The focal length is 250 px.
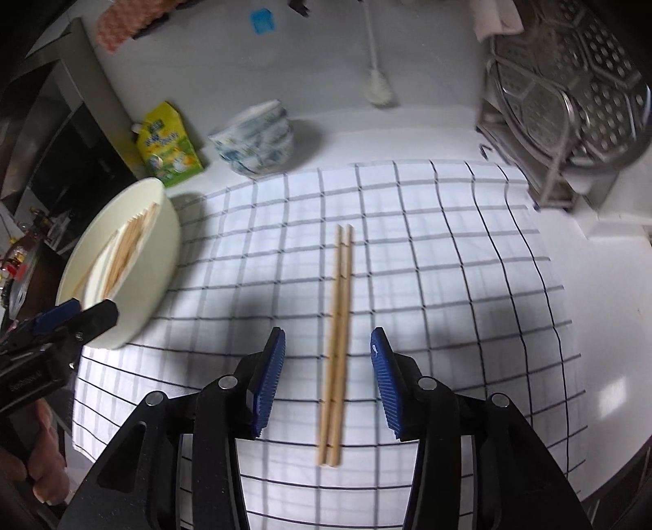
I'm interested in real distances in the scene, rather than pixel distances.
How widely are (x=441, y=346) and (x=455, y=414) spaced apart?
0.147 metres

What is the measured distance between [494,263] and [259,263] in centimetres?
25.3

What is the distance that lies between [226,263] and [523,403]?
0.343 meters

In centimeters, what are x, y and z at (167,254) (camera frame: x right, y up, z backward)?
(-19.9, 2.9, -26.6)

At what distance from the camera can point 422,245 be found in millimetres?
244

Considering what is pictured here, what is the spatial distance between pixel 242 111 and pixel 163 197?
0.725ft

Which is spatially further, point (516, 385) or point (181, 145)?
point (181, 145)

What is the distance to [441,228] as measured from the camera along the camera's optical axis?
0.250 m

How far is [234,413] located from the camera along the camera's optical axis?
2.58 inches

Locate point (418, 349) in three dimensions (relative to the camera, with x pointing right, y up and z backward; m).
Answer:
(0.076, -0.060, -0.195)

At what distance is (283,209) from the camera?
30.4 centimetres

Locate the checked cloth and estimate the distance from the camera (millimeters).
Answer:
[448,253], 233 millimeters

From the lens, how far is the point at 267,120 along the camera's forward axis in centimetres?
26.8

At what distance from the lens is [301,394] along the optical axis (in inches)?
7.63

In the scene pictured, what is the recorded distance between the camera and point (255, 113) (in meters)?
0.322

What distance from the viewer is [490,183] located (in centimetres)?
23.9

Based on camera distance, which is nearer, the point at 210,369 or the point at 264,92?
the point at 210,369

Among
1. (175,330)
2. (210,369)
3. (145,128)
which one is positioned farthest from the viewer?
(145,128)
